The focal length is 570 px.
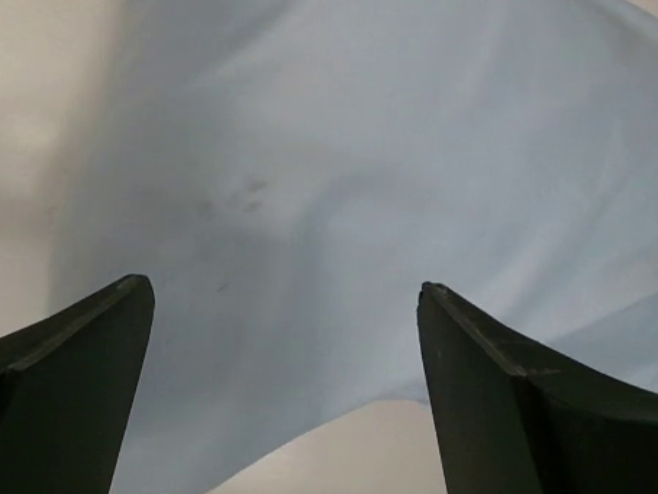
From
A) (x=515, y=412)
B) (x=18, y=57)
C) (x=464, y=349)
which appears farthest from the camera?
(x=18, y=57)

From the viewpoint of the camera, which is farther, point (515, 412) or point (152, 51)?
point (152, 51)

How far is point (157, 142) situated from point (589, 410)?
0.369 metres

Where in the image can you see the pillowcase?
(421, 151)

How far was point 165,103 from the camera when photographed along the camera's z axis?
0.390 meters

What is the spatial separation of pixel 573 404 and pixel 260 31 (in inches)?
15.52

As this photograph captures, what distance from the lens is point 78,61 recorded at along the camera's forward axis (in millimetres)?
348

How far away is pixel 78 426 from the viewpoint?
4.08 inches

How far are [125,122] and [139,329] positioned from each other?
27.1cm

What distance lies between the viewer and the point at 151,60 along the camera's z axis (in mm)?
373

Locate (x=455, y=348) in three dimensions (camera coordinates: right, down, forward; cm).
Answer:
(2.5, 2.0, 11.5)

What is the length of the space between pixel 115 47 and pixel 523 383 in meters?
0.354

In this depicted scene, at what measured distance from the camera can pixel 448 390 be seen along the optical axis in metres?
0.124

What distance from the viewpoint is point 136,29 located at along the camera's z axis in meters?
0.363

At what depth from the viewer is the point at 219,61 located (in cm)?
40.3

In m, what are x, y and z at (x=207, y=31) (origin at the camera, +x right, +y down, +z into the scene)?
(-0.085, -0.152, 0.391)

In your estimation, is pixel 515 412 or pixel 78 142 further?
pixel 78 142

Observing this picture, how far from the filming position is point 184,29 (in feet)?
1.250
